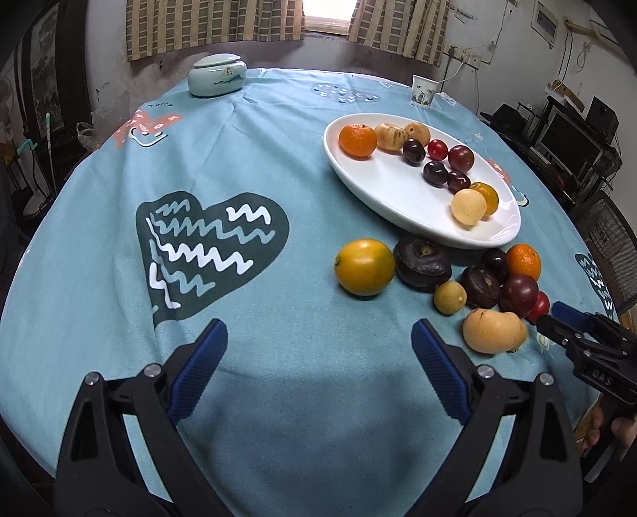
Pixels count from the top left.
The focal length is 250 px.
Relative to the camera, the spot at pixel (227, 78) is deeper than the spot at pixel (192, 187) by 173mm.
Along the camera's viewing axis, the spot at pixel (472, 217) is 208mm out.
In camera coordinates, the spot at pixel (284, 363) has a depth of 133mm.
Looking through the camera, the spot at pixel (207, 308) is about 148mm away.
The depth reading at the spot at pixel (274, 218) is 205mm.
